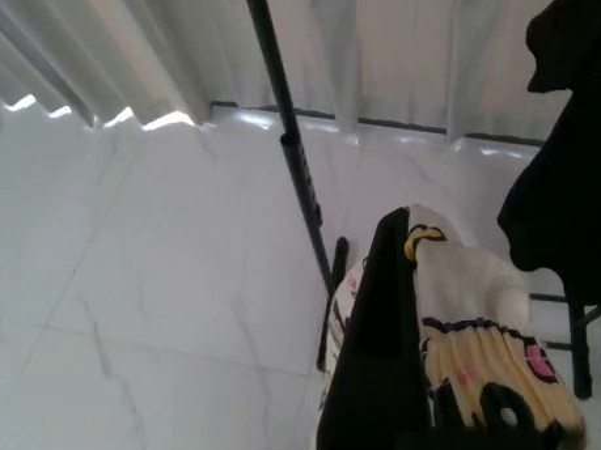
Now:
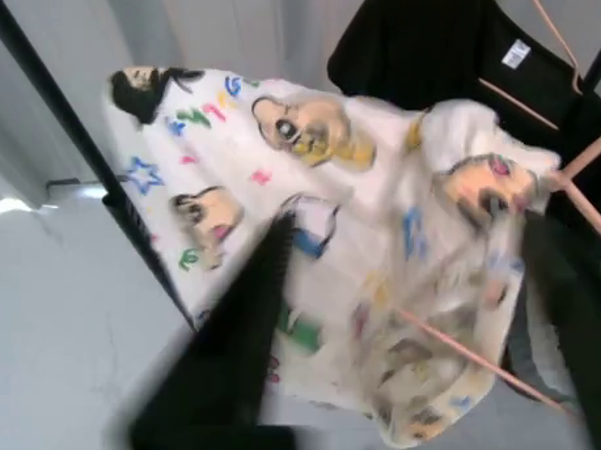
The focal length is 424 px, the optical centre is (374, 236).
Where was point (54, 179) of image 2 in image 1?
[218, 100]
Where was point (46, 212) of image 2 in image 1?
[206, 130]
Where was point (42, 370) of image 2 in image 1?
[187, 271]
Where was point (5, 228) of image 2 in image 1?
[174, 138]
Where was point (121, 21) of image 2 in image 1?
out of view
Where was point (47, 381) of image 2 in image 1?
[190, 281]
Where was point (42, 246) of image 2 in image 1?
[200, 160]
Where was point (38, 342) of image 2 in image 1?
[187, 245]
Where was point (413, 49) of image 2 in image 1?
out of view
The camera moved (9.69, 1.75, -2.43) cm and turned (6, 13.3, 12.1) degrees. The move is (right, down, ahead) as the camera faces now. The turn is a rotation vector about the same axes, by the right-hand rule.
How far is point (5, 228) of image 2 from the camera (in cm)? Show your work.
In image 1: (174, 138)
Lens distortion: too large to triangulate
Depth by eye ≈ 138.9 cm
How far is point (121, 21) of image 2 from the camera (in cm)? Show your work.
In image 1: out of view, so can't triangulate
Depth by eye ≈ 107.2 cm
